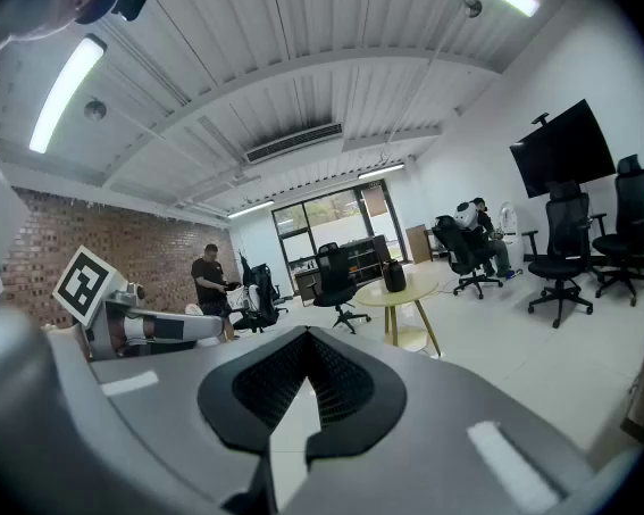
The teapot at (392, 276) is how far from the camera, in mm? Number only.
1057

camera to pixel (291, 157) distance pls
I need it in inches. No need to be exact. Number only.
93

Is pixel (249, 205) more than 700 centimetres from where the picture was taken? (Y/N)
N.

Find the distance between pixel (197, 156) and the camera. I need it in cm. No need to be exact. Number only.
193

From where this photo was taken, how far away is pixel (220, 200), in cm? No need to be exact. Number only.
366

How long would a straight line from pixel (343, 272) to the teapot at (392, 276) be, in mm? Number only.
1371

